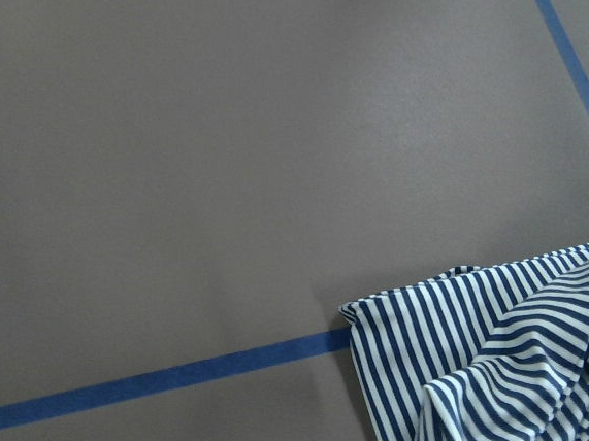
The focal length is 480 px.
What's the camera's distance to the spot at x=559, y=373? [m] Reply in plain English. The depth is 0.207 metres.
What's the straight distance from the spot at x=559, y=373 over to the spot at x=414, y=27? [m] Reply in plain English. About 0.205 metres, straight-line.
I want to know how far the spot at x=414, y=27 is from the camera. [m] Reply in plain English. Roughly 0.287 metres.
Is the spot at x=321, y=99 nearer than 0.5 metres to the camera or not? yep
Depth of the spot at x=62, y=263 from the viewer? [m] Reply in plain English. It's 0.237 metres away.
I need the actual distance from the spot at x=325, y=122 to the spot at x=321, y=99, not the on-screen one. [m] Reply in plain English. Somewhere around 0.015 metres.
